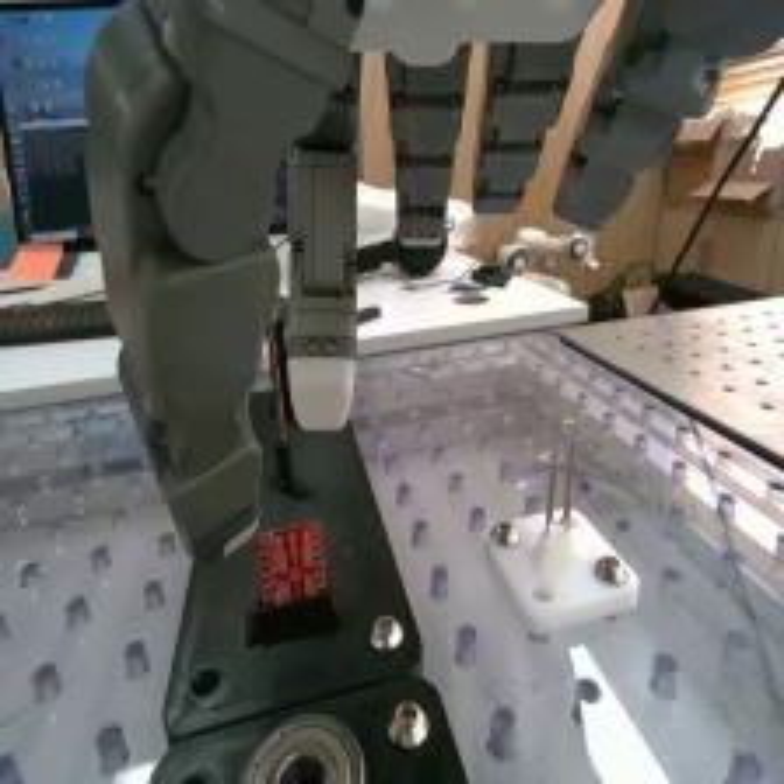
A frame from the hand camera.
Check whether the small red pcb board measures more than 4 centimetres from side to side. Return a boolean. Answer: false
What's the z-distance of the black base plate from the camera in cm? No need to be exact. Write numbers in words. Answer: fourteen centimetres
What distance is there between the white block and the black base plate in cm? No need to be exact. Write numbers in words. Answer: eleven centimetres
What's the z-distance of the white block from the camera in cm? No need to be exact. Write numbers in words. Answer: fifteen centimetres
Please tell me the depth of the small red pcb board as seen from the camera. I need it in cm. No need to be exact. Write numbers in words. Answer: fourteen centimetres
